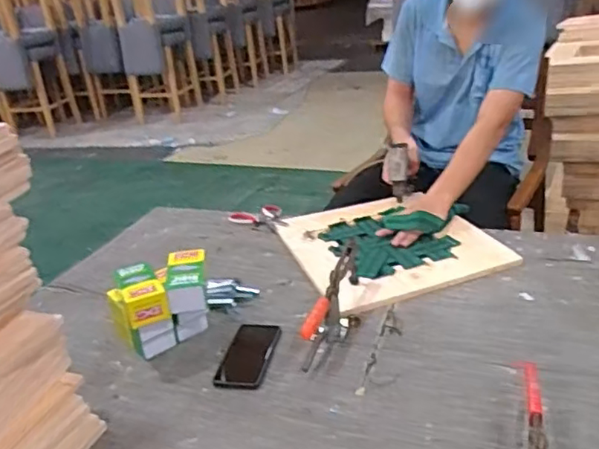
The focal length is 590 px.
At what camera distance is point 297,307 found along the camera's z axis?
3.725ft

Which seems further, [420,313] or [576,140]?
[576,140]

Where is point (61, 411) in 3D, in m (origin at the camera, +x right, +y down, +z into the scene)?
(-0.327, 0.257, 0.812)

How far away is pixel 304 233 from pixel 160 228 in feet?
1.37

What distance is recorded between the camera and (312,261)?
125.5 centimetres

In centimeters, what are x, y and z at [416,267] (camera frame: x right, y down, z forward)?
(23.4, 8.7, 118.2)

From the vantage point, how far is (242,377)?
0.95m

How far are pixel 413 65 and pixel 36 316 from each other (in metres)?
1.20

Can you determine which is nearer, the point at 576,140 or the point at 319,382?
the point at 319,382

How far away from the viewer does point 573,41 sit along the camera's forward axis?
2163 mm

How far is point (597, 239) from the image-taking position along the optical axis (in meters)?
1.26

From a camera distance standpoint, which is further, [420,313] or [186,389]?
[420,313]

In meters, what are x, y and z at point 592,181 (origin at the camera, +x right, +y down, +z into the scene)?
(1.023, -0.149, 2.061)

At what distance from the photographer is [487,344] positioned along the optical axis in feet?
3.12

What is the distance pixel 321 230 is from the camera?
1369mm

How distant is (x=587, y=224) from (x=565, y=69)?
0.56m

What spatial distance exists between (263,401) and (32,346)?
335 mm

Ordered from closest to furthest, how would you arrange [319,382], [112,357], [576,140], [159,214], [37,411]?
[37,411]
[319,382]
[112,357]
[159,214]
[576,140]

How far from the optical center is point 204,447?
2.696 ft

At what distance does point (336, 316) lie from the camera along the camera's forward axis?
1.03m

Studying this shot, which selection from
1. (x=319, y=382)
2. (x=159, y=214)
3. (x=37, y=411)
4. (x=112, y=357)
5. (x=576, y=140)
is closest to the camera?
(x=37, y=411)

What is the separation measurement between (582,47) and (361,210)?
1246 mm

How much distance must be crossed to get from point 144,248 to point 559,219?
1568 mm
